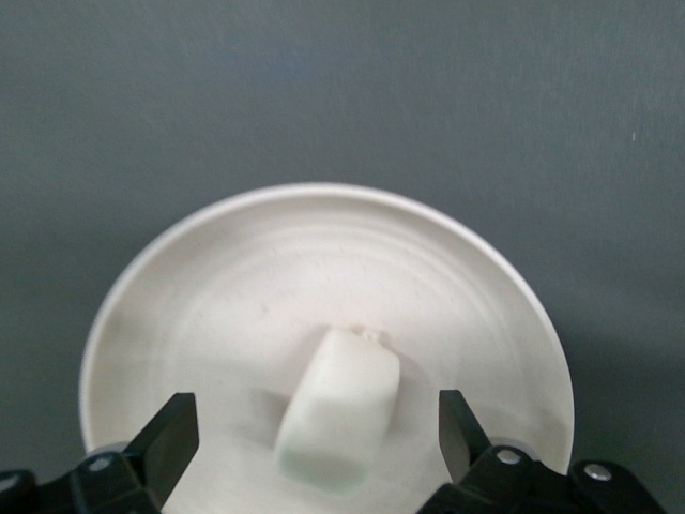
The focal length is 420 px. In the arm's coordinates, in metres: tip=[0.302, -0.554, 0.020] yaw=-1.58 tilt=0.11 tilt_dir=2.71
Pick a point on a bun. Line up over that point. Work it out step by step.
Bun: at (337, 410)
Spot straight below the gripper: (319, 418)
Error right in the picture ≈ 0.007 m
Error up in the picture ≈ 0.004 m
Picture right, in the arm's axes = (cos(yaw), sin(yaw)) = (cos(-1.58), sin(-1.58)) = (-0.009, -1.000)
Picture up, in the arm's axes = (-sin(yaw), cos(yaw)) = (1.000, -0.009)
Move = error right * picture right + error up * picture up = 0.007 * (-0.009, -1.000) + 0.004 * (1.000, -0.009) = (0.004, -0.007) m
Target = tip + move = (0.302, -0.554) + (0.004, -0.007) = (0.306, -0.561) m
Length of the move = sqrt(0.004^2 + (-0.007)^2) = 0.008 m
Lined up before moving (within 0.02 m)? 0.008 < 0.02, so yes
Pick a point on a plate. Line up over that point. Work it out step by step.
Plate: at (214, 280)
Spot straight below the gripper: (319, 418)
Error right in the picture ≈ -0.047 m
Error up in the picture ≈ 0.051 m
Picture right, in the arm's axes = (cos(yaw), sin(yaw)) = (cos(-1.58), sin(-1.58)) = (-0.009, -1.000)
Picture up, in the arm's axes = (-sin(yaw), cos(yaw)) = (1.000, -0.009)
Move = error right * picture right + error up * picture up = -0.047 * (-0.009, -1.000) + 0.051 * (1.000, -0.009) = (0.051, 0.047) m
Target = tip + move = (0.302, -0.554) + (0.051, 0.047) = (0.353, -0.507) m
Length of the move = sqrt(0.051^2 + 0.047^2) = 0.069 m
Lined up before moving (within 0.02 m)? 0.069 >= 0.02, so no
